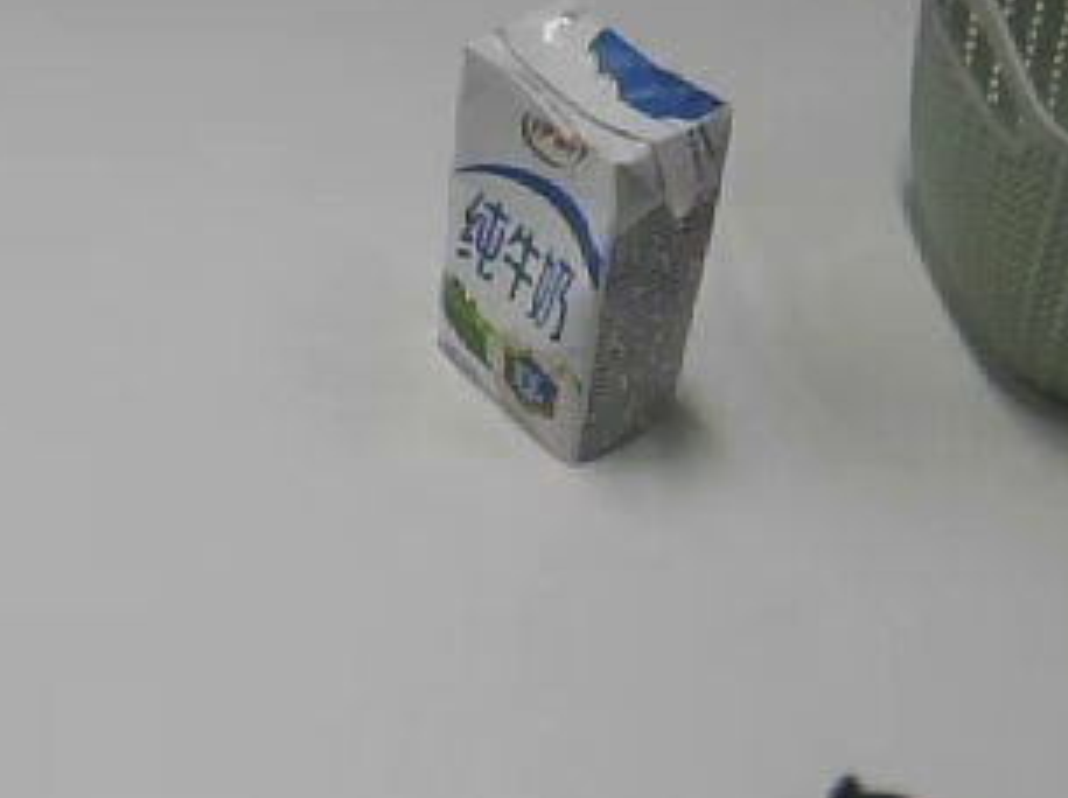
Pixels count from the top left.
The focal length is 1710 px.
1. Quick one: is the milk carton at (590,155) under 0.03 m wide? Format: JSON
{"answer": false}
